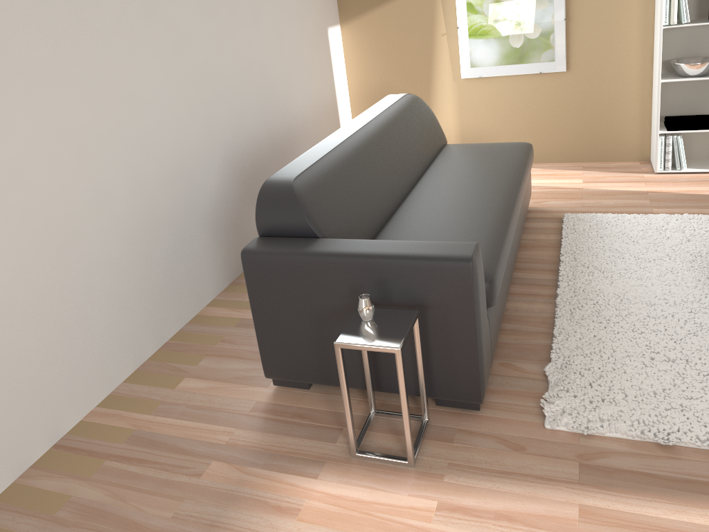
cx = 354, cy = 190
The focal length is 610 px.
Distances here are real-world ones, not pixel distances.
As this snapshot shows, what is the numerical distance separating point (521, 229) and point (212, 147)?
182 centimetres

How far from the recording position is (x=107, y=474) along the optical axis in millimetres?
2215

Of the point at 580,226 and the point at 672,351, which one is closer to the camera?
the point at 672,351

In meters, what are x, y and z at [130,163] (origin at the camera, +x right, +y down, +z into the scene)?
(-1.04, -0.12, 2.82)

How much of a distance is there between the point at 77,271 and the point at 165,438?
766 mm

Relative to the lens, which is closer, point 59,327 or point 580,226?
point 59,327

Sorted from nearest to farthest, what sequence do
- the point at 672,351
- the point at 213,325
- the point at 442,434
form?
the point at 442,434
the point at 672,351
the point at 213,325

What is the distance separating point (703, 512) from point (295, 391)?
148 cm

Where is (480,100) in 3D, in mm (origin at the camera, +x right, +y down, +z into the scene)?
(1039, -748, 5039)

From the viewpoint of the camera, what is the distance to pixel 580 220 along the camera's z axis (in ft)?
12.3

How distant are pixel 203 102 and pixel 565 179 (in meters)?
2.75

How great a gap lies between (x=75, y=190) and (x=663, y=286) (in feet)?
8.87

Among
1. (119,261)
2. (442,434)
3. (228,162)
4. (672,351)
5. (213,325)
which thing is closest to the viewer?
(442,434)

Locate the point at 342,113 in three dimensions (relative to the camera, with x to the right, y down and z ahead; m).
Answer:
(-0.10, -0.66, 5.27)

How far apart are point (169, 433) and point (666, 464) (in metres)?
1.77

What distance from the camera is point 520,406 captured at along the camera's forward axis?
229cm

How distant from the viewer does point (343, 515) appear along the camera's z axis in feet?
6.28

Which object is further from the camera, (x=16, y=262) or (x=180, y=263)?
(x=180, y=263)

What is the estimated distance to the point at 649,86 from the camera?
15.0ft

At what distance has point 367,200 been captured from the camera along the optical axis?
9.24ft

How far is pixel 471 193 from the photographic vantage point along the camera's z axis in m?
3.15

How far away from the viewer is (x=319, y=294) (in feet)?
7.53

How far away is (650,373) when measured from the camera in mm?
2319
